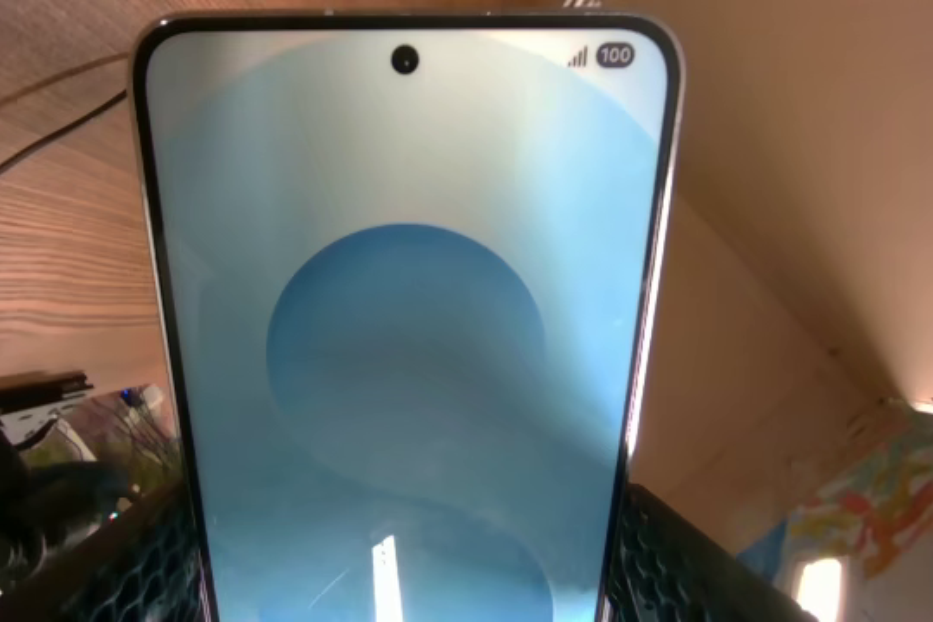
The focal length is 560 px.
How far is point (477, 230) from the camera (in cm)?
7.4
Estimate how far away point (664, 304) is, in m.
0.888
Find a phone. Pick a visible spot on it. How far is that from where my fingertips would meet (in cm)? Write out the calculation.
Where the fingertips would meet: pixel (400, 510), depth ≈ 9.5 cm
Phone: pixel (406, 165), depth ≈ 7.2 cm
Ahead = object depth − fingertip depth = 7.2 − 9.5 = -2.3 cm
Right of the fingertips ≈ 0.1 cm
Down from the fingertips ≈ -5.3 cm
Straight-line distance = √(ahead² + right² + down²) = √((-2.3)² + 0.1² + (-5.3)²) = 5.8 cm
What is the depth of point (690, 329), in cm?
88.5
